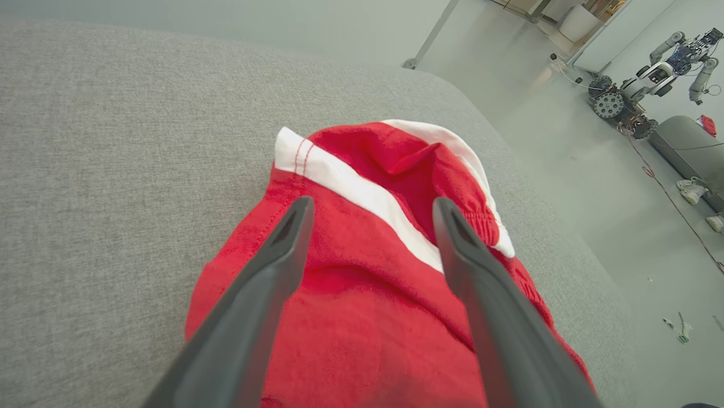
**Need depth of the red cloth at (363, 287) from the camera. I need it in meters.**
The red cloth at (363, 287) sits about 0.131 m away.

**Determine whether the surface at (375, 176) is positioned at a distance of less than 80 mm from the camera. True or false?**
False

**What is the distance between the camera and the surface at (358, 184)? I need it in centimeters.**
Somewhere near 14.6 cm.

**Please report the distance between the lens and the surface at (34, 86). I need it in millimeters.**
I'd estimate 158 mm.

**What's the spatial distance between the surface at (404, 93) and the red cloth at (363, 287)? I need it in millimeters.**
That's roughly 289 mm.

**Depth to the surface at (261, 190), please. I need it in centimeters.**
I'd estimate 18.4 cm.

